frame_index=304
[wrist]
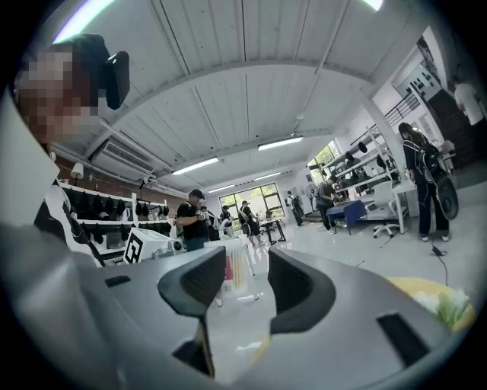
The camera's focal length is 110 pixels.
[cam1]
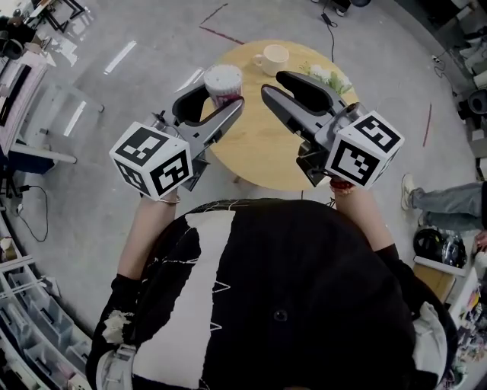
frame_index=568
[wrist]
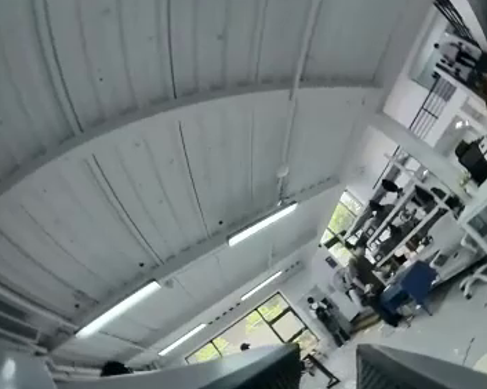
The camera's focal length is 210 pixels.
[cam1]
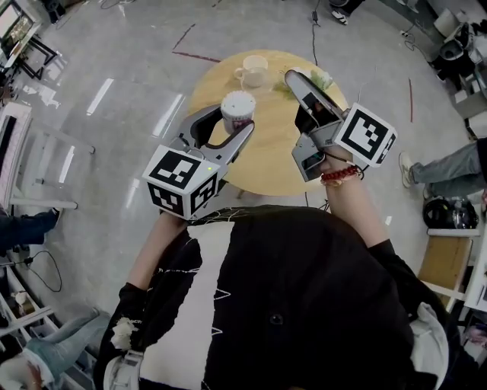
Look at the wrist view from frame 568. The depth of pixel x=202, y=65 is 1.67 metres.
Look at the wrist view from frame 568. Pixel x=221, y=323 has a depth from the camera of 4.23 metres.
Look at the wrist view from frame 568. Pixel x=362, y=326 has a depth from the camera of 3.76 metres.
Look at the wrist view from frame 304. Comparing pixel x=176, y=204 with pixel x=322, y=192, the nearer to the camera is pixel x=322, y=192.
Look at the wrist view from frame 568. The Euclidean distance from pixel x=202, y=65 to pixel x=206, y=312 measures 4.37 metres.
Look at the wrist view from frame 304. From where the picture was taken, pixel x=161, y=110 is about 1.32 metres away.
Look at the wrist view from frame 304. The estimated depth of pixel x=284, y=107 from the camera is 1.95 metres.
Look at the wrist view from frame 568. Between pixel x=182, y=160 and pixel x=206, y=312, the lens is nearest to pixel x=182, y=160.
